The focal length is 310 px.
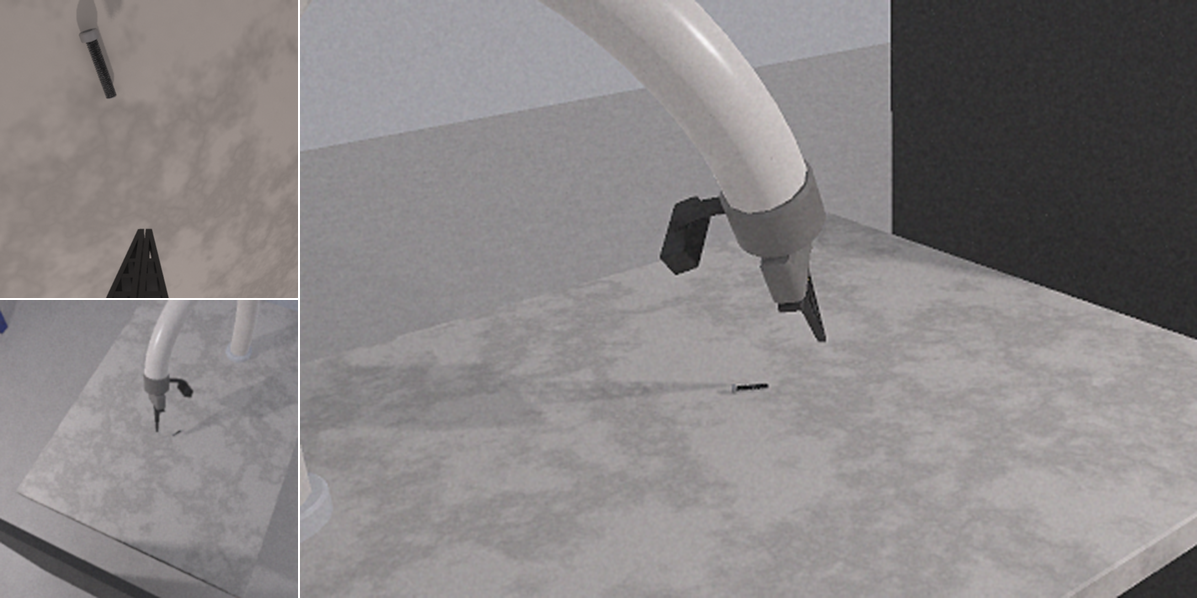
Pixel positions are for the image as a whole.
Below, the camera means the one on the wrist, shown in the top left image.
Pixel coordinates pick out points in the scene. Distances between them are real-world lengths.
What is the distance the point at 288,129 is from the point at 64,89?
17.1cm

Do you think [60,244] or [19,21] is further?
[60,244]

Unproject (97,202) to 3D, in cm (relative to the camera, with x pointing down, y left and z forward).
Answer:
(3.2, 3.1, 18.8)

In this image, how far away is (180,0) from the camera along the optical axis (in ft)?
0.53

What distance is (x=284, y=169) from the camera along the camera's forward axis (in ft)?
0.82

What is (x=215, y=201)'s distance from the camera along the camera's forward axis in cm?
23.2

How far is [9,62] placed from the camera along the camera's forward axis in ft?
0.46

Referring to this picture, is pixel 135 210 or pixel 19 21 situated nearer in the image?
pixel 19 21

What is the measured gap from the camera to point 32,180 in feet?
0.55

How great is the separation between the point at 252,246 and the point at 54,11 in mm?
245

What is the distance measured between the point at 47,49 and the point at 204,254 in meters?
0.20

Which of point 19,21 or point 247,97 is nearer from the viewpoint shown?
point 19,21

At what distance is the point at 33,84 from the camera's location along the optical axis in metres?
0.15

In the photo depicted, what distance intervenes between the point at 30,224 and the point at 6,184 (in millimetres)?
29

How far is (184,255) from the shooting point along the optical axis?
242 mm

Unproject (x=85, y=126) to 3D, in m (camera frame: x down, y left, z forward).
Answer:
(-0.012, 0.034, 0.166)

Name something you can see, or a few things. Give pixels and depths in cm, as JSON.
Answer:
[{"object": "bolt", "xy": [98, 61], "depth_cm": 14.9}]

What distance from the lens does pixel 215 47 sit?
180mm
